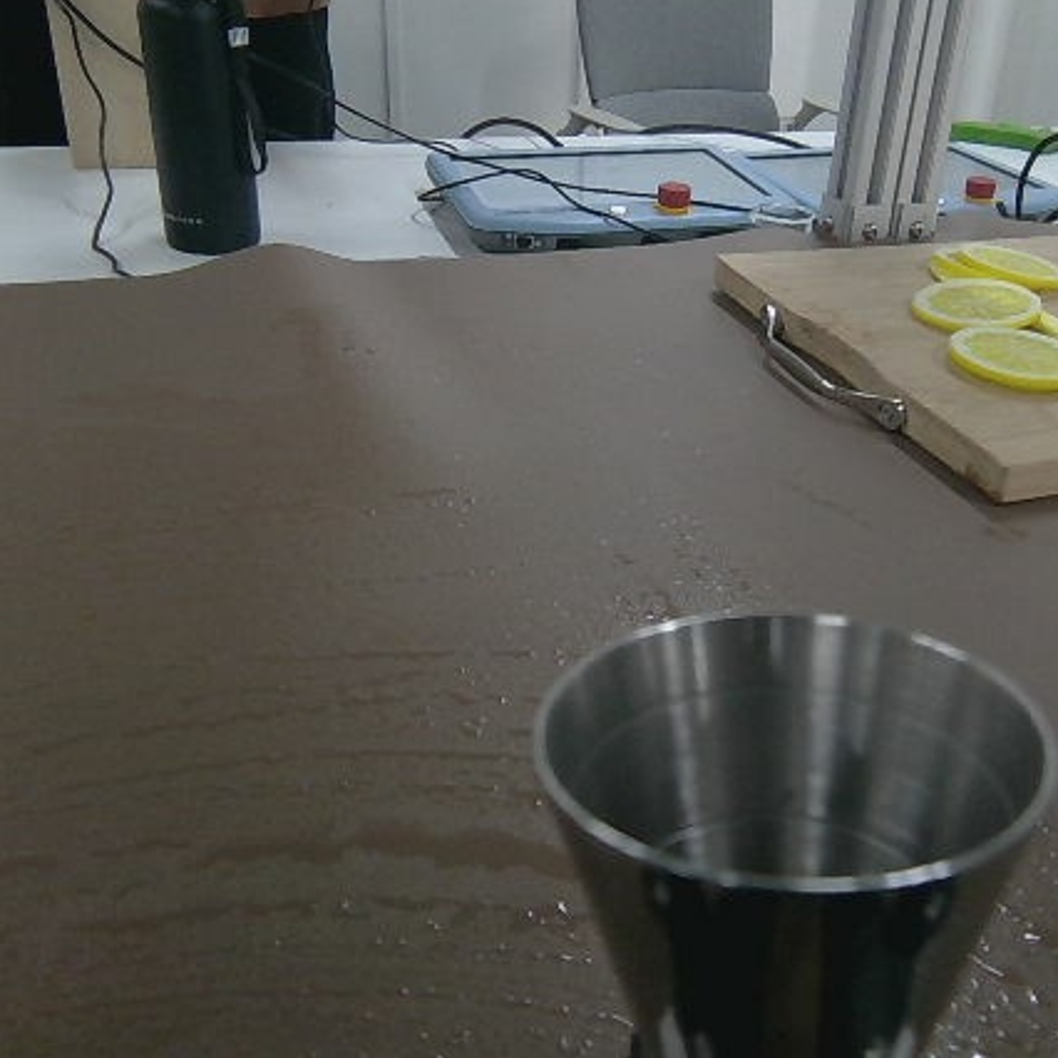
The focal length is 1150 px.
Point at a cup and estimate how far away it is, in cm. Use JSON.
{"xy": [798, 800], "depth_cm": 18.4}
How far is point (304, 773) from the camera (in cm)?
27.9
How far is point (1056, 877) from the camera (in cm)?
27.0
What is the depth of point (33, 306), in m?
0.511
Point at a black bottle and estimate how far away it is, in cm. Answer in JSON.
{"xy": [189, 18], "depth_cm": 81.0}
